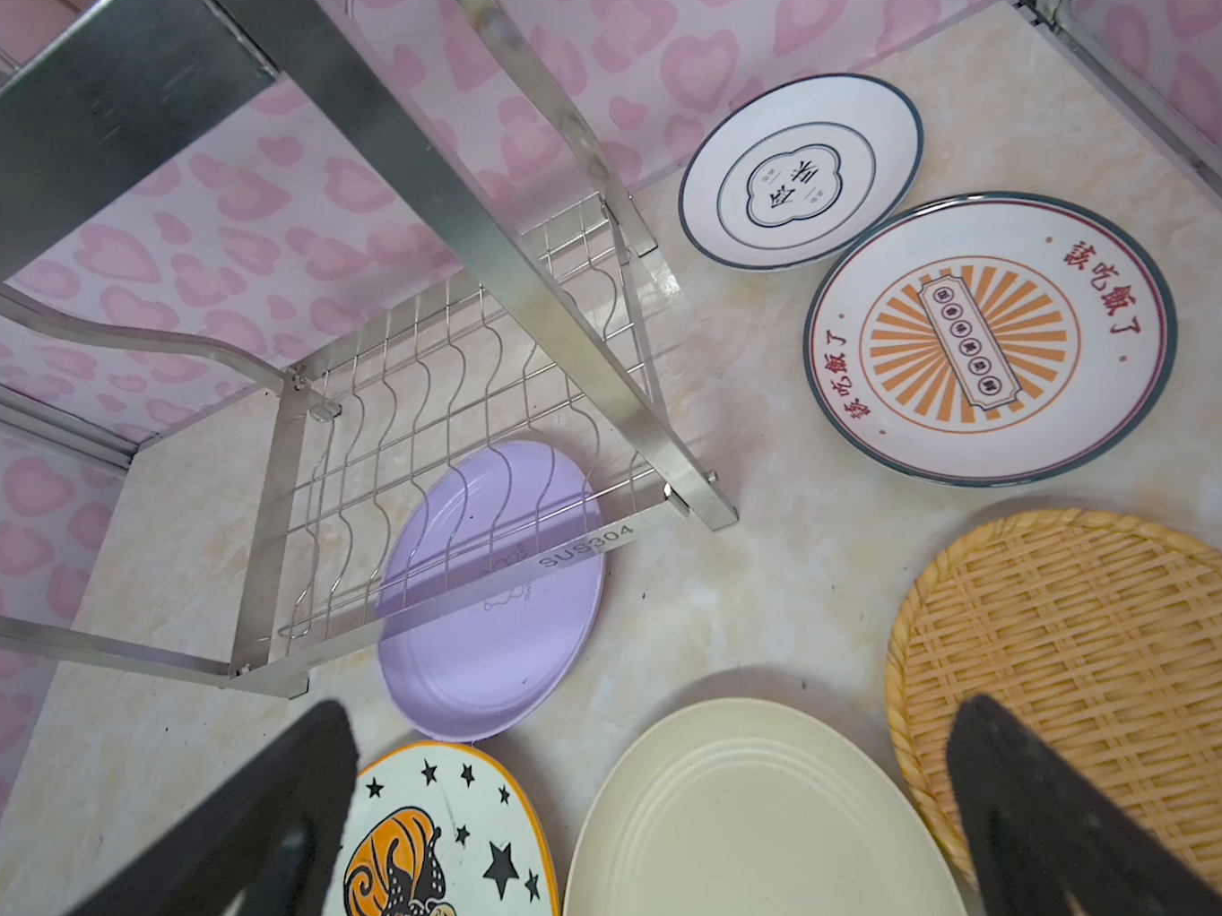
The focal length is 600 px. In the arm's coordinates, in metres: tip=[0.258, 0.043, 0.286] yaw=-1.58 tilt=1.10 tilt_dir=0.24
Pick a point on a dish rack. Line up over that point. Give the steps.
Dish rack: pixel (2, 188)
Going straight down, the gripper lands at: (870, 781)
Gap right in the picture ≈ -0.147 m
Gap up in the picture ≈ 0.118 m
Picture right, in the arm's axes = (cos(yaw), sin(yaw)) = (cos(-1.58), sin(-1.58)) = (-0.009, -1.000)
Picture up, in the arm's axes = (-sin(yaw), cos(yaw)) = (1.000, -0.009)
Move = gap right × picture right + gap up × picture up = -0.147 × (-0.009, -1.000) + 0.118 × (1.000, -0.009) = (0.119, 0.146) m
Target = tip + move = (0.258, 0.043) + (0.119, 0.146) = (0.377, 0.189) m
Length of the move = √(0.119² + 0.146²) = 0.188 m
Lined up already (within 0.02 m)? 0.188 ≥ 0.02, so no
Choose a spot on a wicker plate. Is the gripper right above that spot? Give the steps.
Wicker plate: pixel (1185, 688)
Going straight down, the gripper lands at: (870, 781)
Gap right in the picture ≈ 0.138 m
Gap up in the picture ≈ 0.031 m
Picture right, in the arm's axes = (cos(yaw), sin(yaw)) = (cos(-1.58), sin(-1.58)) = (-0.009, -1.000)
Picture up, in the arm's axes = (-sin(yaw), cos(yaw)) = (1.000, -0.009)
Move = gap right × picture right + gap up × picture up = 0.138 × (-0.009, -1.000) + 0.031 × (1.000, -0.009) = (0.030, -0.138) m
Target = tip + move = (0.258, 0.043) + (0.030, -0.138) = (0.288, -0.095) m
Length of the move = √(0.030² + (-0.138)²) = 0.141 m
Lined up (within 0.02 m)? 0.141 ≥ 0.02, so no
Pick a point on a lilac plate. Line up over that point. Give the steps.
Lilac plate: pixel (468, 669)
Going straight down, the gripper lands at: (870, 781)
Gap right in the picture ≈ -0.268 m
Gap up in the picture ≈ 0.070 m
Picture right, in the arm's axes = (cos(yaw), sin(yaw)) = (cos(-1.58), sin(-1.58)) = (-0.009, -1.000)
Picture up, in the arm's axes = (-sin(yaw), cos(yaw)) = (1.000, -0.009)
Move = gap right × picture right + gap up × picture up = -0.268 × (-0.009, -1.000) + 0.070 × (1.000, -0.009) = (0.072, 0.267) m
Target = tip + move = (0.258, 0.043) + (0.072, 0.267) = (0.330, 0.310) m
Length of the move = √(0.072² + 0.267²) = 0.277 m
Lined up already (within 0.02 m)? 0.277 ≥ 0.02, so no
